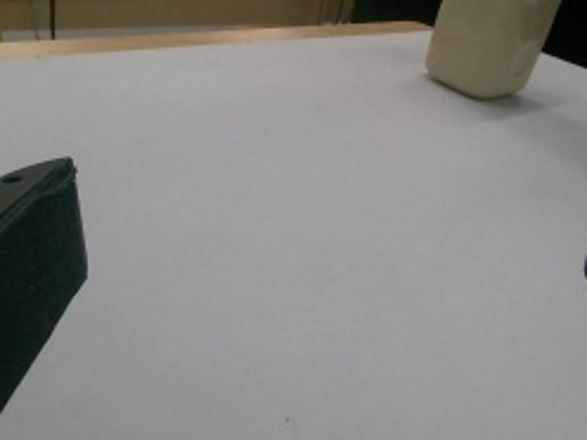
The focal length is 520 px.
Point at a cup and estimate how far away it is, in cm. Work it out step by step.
Position in the image: (500, 8)
Edge pixels: (440, 12), (541, 46)
Apparent span = sqrt((541 - 440)^2 + (46 - 12)^2) = 107 px
True span ≈ 9.5 cm
Depth = focal length * true span / apparent span = 520 * 9.5 / 107 = 46.2 cm
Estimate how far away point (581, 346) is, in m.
0.221
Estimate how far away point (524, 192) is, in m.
0.332
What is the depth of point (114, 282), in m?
0.211
